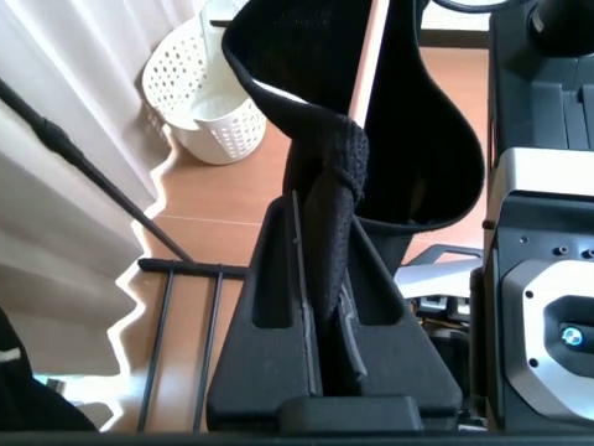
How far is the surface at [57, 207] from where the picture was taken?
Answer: 83.9 centimetres
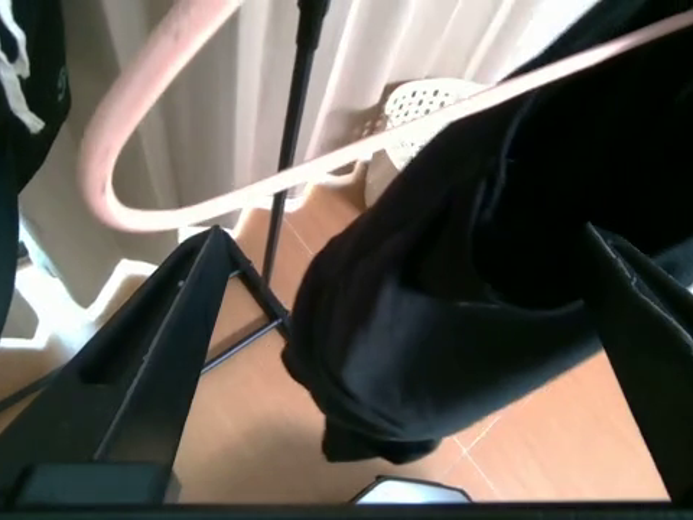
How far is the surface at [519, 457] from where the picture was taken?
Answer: 112.8 centimetres
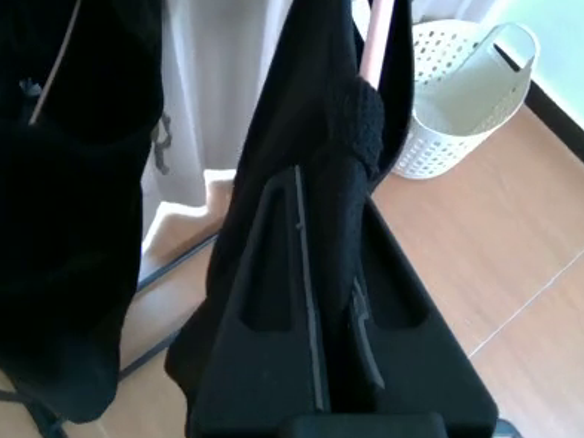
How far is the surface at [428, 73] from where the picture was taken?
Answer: 148.6 centimetres
